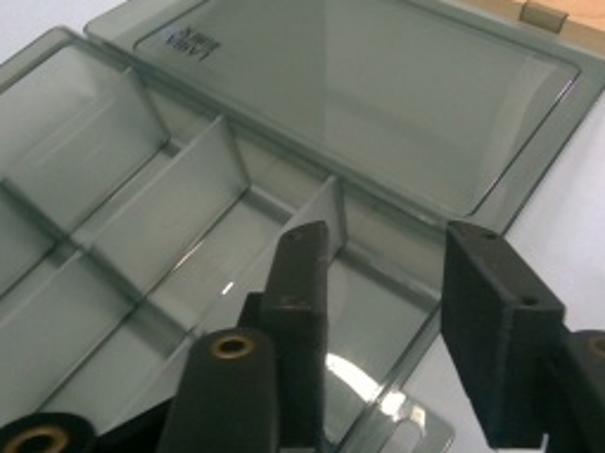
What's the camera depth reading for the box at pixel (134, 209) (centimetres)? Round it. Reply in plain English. The box at pixel (134, 209) appears at a camera distance of 17 cm.
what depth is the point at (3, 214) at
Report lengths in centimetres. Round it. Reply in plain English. Along the camera's viewing axis, the point at (3, 214) is 19 cm out.
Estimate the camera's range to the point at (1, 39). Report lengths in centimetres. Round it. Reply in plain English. Measured from the camera, the point at (1, 39) is 29 cm away.
